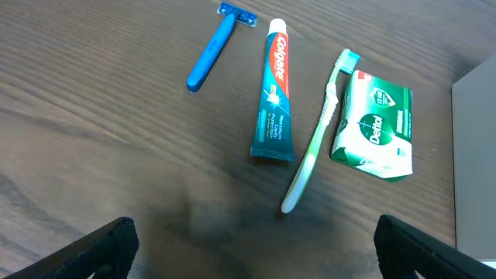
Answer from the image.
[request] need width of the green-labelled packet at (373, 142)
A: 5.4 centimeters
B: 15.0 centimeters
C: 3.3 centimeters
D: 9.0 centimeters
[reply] A
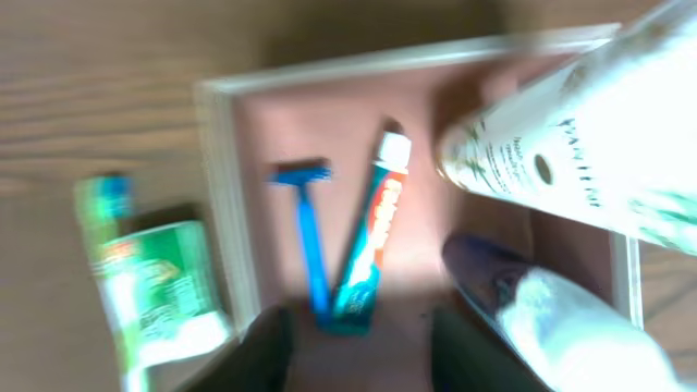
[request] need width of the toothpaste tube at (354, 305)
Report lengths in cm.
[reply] 2.3 centimeters.
